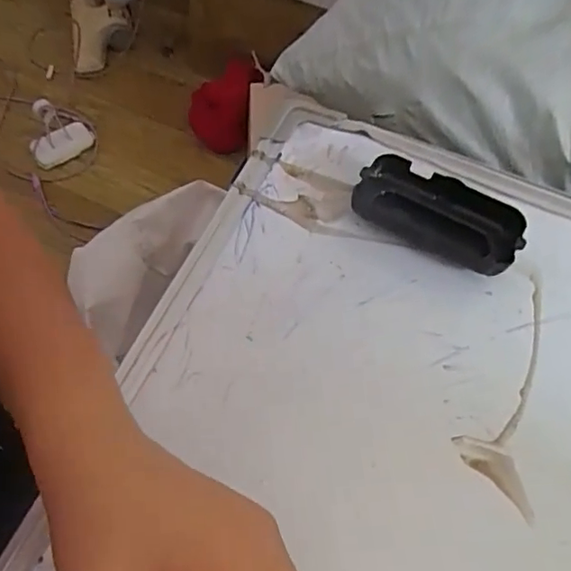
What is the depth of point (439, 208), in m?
0.357
